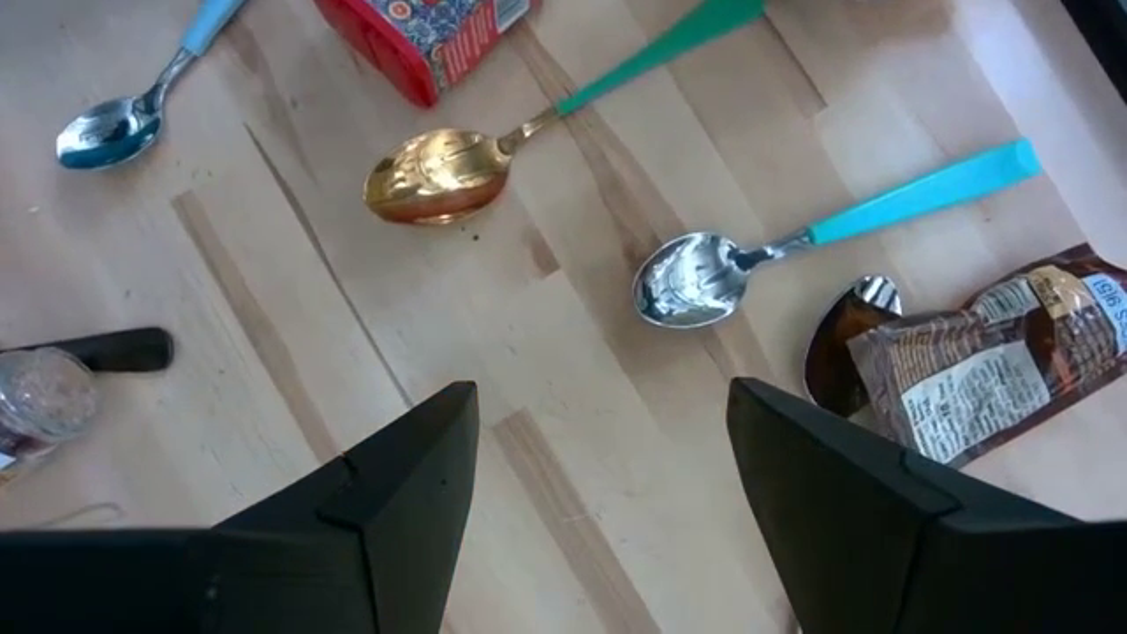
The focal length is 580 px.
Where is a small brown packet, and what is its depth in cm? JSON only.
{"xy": [972, 370], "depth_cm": 24.6}
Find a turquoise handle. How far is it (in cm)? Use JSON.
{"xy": [1008, 164], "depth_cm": 25.2}
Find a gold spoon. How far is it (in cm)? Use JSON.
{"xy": [441, 176], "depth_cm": 22.6}
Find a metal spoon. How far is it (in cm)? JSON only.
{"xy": [691, 282], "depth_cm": 23.9}
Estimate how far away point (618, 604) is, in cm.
24.4
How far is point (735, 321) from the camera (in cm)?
25.4
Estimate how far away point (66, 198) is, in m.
0.24
